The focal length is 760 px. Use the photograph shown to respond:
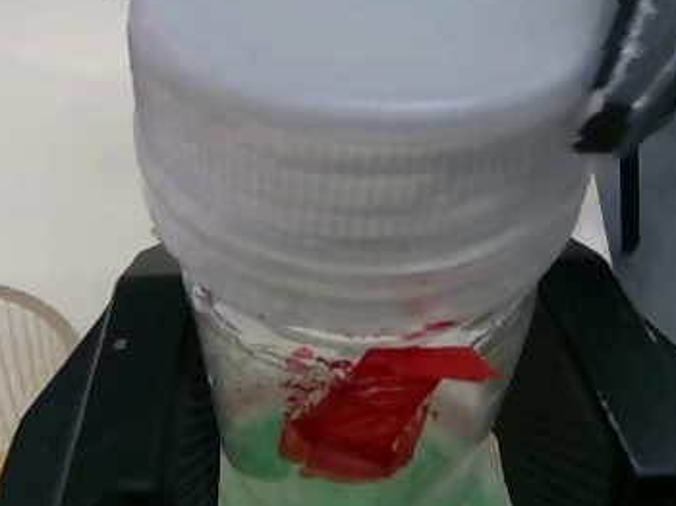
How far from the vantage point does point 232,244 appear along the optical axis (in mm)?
57

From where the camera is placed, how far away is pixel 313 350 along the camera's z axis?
0.202 ft

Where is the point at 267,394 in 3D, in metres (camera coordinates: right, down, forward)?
(-0.006, 0.012, 0.068)

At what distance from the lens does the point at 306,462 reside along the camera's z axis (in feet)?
0.236

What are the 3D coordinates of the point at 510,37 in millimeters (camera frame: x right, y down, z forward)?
(12, -16, 54)

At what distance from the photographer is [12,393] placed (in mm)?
186

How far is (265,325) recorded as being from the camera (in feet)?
0.201

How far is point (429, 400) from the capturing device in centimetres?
6.7

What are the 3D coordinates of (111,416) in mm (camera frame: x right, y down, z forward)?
(-18, 13, 60)

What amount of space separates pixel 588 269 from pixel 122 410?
44 millimetres

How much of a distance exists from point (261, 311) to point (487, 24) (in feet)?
0.091

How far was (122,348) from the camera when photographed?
65 mm

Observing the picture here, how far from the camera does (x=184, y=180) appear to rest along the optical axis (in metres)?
0.056

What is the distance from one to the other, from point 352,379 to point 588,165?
2.5 centimetres

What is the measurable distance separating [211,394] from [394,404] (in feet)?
0.059

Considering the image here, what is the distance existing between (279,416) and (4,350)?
13.1cm

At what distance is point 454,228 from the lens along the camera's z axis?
0.177 feet
